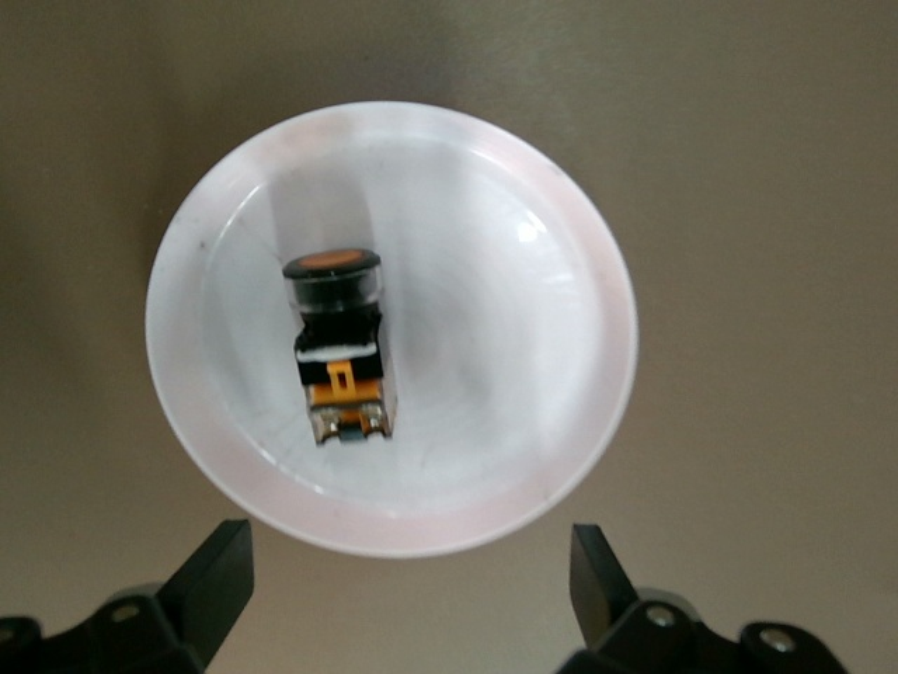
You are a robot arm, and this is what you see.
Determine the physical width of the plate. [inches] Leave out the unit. 7.3
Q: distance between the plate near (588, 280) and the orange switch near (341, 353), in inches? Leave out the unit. 3.8
